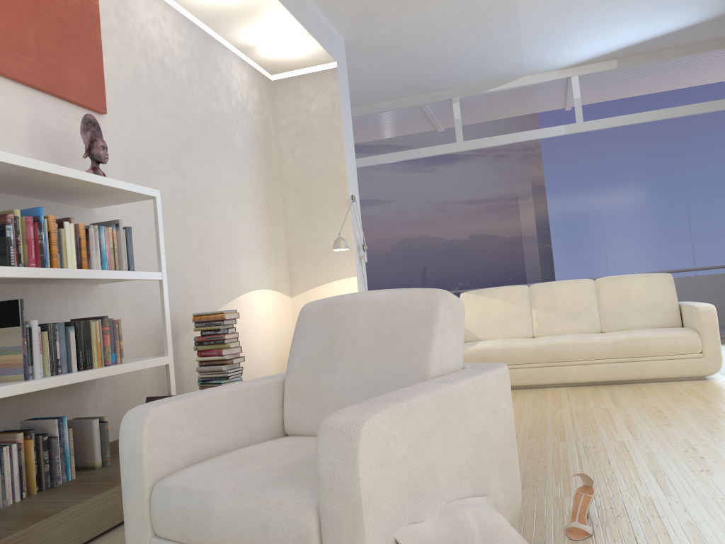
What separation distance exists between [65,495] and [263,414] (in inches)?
39.0

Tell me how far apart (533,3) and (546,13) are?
33cm

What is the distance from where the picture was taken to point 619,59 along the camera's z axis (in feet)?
25.9

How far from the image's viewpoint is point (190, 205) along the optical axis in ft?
15.4

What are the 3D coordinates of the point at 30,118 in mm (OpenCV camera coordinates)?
(-1733, -801, 3280)

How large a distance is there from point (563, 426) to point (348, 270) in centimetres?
297

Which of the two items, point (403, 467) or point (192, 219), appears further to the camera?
point (192, 219)

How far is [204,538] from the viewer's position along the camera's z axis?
1628mm

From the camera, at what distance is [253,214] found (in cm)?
570

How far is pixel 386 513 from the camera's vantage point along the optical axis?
4.59 ft

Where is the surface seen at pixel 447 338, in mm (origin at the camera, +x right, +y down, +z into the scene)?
(268, 209, 1985)

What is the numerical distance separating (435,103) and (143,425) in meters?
7.66

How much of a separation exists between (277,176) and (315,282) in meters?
1.14

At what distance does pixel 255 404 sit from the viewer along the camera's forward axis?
85.2 inches

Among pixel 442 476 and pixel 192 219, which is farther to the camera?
pixel 192 219

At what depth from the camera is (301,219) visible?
6316mm

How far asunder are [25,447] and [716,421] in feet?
11.2

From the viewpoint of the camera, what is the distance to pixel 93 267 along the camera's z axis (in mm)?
3019

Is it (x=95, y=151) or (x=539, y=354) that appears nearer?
(x=95, y=151)

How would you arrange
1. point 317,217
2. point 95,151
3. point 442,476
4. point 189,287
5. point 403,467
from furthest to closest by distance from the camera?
point 317,217, point 189,287, point 95,151, point 442,476, point 403,467

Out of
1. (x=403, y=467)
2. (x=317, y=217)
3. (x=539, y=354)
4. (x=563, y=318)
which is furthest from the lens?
(x=317, y=217)

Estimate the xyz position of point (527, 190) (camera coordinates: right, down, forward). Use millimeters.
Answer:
(2156, -1071, 8225)

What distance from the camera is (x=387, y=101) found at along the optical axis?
8733 millimetres
